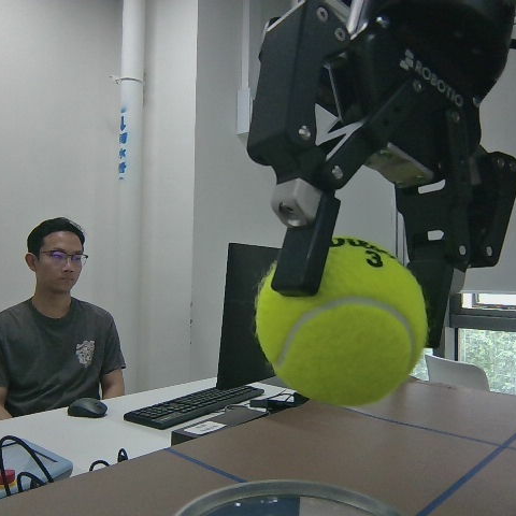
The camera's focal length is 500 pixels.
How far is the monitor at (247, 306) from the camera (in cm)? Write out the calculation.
Actual size: about 30.9 cm
Edges: (246, 382), (249, 245)
Apparent size = sqrt((249 - 246)^2 + (382 - 245)^2) = 137 px
Distance = focal length * actual size / apparent size = 500 * 30.9 / 137 = 112.8 cm
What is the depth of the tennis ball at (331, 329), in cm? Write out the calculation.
Actual size: about 6.0 cm
Edges: (269, 360), (420, 287)
Apparent size = sqrt((420 - 269)^2 + (360 - 287)^2) = 168 px
Distance = focal length * actual size / apparent size = 500 * 6.0 / 168 = 17.9 cm
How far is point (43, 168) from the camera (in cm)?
247.0
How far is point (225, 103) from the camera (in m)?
2.563
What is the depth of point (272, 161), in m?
0.179
